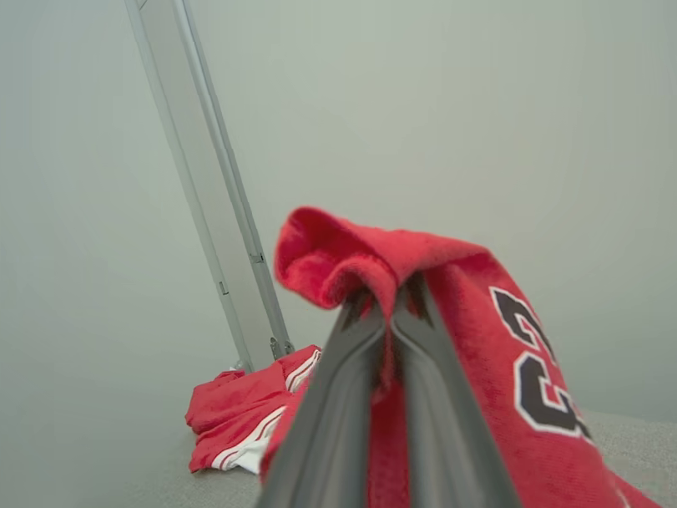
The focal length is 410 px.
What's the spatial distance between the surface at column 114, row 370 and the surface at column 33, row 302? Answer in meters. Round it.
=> Approximately 0.20 m
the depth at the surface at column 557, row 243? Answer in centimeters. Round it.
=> Approximately 61 cm
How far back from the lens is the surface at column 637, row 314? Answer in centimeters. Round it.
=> Approximately 56 cm
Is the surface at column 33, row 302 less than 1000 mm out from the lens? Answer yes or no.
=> Yes
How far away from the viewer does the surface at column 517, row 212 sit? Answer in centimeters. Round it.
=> Approximately 63 cm
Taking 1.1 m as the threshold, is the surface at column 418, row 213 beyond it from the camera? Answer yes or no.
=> No
